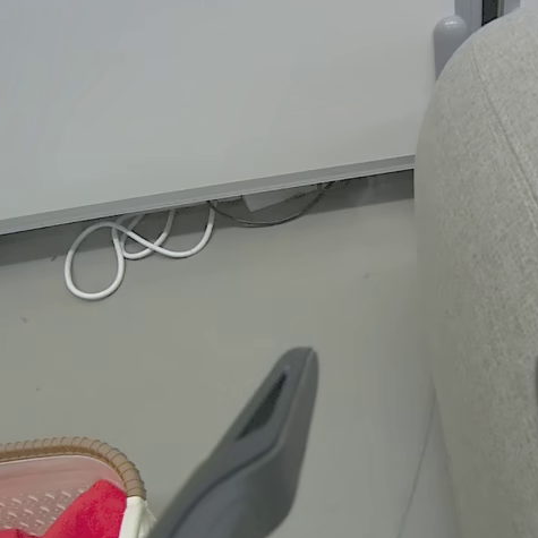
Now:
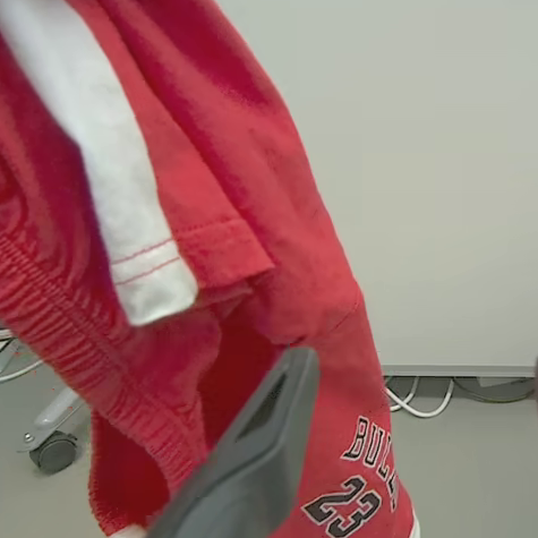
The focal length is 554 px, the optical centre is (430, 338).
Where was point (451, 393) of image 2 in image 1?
[213, 223]
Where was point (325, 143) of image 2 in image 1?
out of view
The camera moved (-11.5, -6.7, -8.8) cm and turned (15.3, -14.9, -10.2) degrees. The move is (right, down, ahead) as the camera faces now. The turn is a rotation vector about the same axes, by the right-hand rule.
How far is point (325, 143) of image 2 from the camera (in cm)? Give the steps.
Match in image 1: out of view, so can't triangulate
Estimated depth ≈ 69.6 cm
